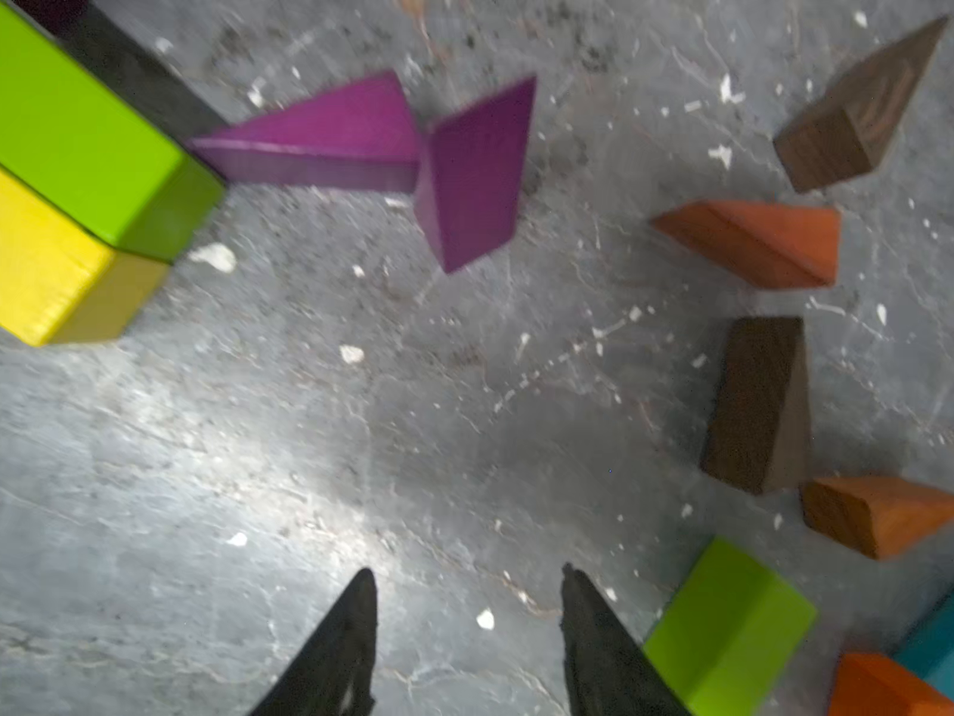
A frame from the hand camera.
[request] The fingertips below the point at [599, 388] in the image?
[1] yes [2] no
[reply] [1] yes
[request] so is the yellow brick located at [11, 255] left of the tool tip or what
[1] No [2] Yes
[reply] [2] Yes
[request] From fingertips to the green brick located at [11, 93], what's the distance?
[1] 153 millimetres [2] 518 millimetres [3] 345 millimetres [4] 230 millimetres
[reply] [1] 153 millimetres
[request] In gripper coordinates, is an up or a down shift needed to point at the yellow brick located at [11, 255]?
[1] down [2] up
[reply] [2] up
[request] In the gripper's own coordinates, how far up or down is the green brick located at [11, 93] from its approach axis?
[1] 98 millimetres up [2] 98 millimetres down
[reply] [1] 98 millimetres up
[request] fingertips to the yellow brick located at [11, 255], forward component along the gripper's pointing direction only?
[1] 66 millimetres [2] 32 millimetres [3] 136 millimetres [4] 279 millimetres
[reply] [2] 32 millimetres
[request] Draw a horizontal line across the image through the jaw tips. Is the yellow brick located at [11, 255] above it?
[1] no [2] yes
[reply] [2] yes
